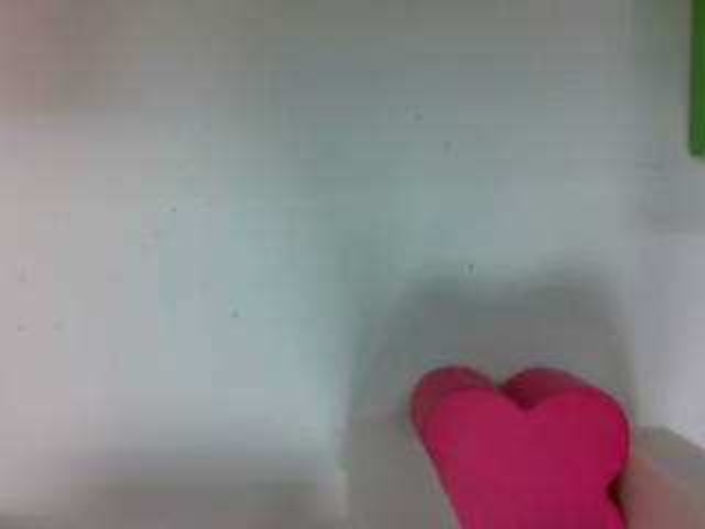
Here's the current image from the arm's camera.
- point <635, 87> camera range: 6.2 inches
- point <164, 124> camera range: 5.9 inches
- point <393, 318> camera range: 6.0 inches
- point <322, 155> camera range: 6.0 inches
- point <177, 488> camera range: 5.9 inches
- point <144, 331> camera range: 5.9 inches
